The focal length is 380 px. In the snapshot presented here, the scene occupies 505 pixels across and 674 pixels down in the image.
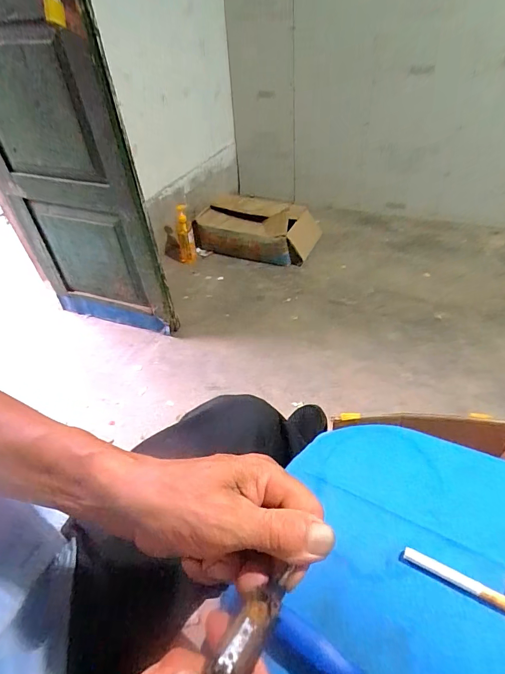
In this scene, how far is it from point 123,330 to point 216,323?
37.3 cm

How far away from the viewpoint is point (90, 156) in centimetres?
105.5

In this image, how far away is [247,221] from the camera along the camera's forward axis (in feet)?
5.932

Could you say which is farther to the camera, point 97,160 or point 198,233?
point 198,233

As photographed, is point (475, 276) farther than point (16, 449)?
Yes

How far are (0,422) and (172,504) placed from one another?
0.480 feet

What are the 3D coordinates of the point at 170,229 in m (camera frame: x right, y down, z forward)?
(-0.381, -0.500, 1.768)

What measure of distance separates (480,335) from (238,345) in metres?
0.846

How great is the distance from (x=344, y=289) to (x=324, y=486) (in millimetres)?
1338

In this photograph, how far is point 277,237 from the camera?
5.487 ft

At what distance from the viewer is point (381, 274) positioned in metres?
1.601

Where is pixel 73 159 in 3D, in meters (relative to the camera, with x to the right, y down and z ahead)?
(-0.512, -0.507, 1.086)

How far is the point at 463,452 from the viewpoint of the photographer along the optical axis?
347 millimetres

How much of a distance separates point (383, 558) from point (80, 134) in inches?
46.04

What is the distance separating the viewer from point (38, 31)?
89.1cm

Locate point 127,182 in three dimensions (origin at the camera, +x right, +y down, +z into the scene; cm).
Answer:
(-35.3, -43.7, 107.5)

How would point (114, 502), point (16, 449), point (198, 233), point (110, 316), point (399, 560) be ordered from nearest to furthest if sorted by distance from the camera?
point (114, 502), point (16, 449), point (399, 560), point (110, 316), point (198, 233)

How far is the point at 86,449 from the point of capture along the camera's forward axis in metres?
0.249

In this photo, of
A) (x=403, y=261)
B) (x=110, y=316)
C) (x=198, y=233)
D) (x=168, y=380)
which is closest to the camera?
(x=168, y=380)

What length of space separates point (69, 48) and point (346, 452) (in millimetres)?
1061

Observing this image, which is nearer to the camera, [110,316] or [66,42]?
[66,42]

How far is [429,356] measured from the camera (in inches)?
49.41

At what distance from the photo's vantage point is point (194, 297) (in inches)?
63.44
